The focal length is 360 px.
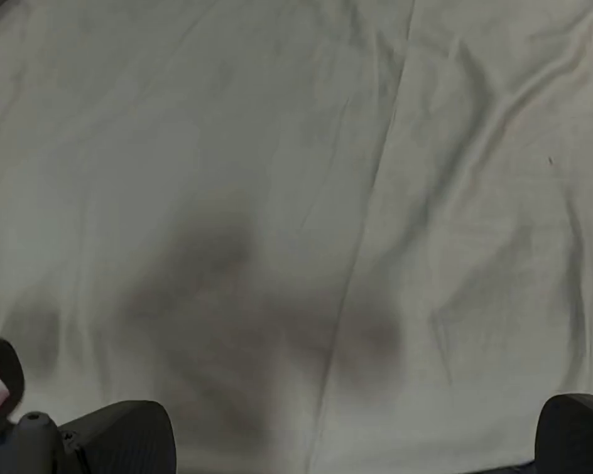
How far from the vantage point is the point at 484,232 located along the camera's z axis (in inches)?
7.84

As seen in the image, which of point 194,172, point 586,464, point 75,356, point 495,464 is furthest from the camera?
point 194,172

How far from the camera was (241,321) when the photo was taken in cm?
19.4

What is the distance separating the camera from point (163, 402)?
0.179 m

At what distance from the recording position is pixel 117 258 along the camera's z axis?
0.220 m

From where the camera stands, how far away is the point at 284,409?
0.565 ft

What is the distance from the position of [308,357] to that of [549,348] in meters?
0.140

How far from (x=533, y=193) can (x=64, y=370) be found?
33.4cm

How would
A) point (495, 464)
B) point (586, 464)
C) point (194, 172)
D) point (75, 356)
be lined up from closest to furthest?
point (586, 464), point (495, 464), point (75, 356), point (194, 172)

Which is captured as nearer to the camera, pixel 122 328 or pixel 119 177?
pixel 122 328

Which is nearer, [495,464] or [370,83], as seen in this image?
[495,464]

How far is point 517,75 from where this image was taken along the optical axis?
0.844ft

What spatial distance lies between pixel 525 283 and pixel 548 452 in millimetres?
137

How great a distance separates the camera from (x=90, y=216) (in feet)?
0.783

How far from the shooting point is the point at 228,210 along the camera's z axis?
22.5 centimetres

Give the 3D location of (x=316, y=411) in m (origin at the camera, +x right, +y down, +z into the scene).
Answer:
(0.008, 0.089, 0.170)

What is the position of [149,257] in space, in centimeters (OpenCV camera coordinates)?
(-9.4, 1.3, 21.8)

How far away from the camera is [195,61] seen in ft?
0.983

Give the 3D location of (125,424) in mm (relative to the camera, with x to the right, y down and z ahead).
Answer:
(-44, 46, 76)

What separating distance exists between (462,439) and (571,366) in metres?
0.081

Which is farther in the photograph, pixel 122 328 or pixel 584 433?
pixel 122 328

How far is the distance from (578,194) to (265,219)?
22.4 centimetres

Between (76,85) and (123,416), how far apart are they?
14.41 inches
